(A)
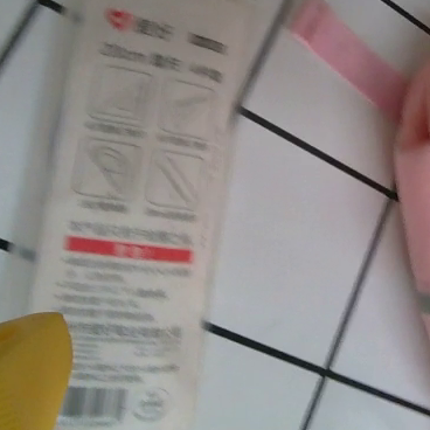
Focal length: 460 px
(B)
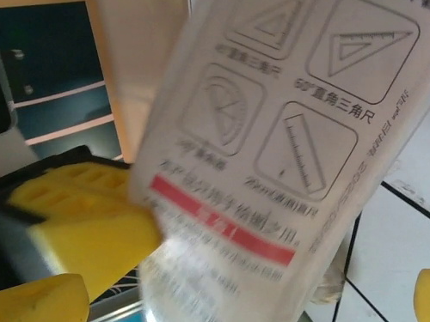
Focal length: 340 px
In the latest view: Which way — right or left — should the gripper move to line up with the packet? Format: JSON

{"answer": "right"}

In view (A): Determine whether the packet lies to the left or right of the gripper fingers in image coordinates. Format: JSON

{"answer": "left"}

